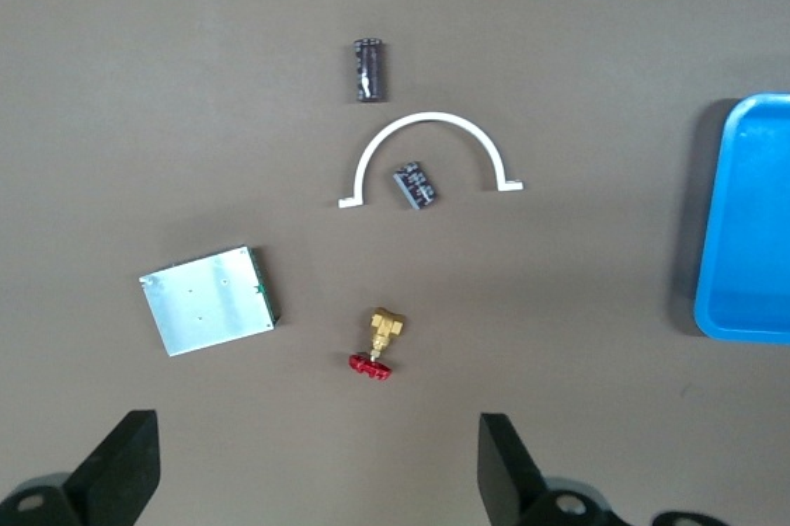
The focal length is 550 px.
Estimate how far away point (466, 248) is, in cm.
61.9
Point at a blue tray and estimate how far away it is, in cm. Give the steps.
Location: (745, 302)
Opposite edges: (745, 100), (745, 341)
Span in the image = 341 - 100 = 241 px
Physical span: about 25.8 cm
Distance from the camera = focal length * physical span / span in the image = 550 * 25.8 / 241 = 58.9 cm
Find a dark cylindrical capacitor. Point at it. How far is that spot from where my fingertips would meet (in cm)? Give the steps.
Where the fingertips would meet: pixel (318, 443), depth: about 16.4 cm
Dark cylindrical capacitor: pixel (368, 49), depth: about 56.6 cm
Forward = object depth - fingertip depth = 56.6 - 16.4 = 40.2 cm
Right of the fingertips: about 2.7 cm
Down from the fingertips: about -25.8 cm
Distance = sqrt(forward^2 + right^2 + down^2) = sqrt(40.2^2 + 2.7^2 + (-25.8)^2) = 47.8 cm
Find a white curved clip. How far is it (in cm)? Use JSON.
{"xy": [505, 185], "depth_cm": 58.5}
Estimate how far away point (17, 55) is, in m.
0.606
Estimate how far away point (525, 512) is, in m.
0.109
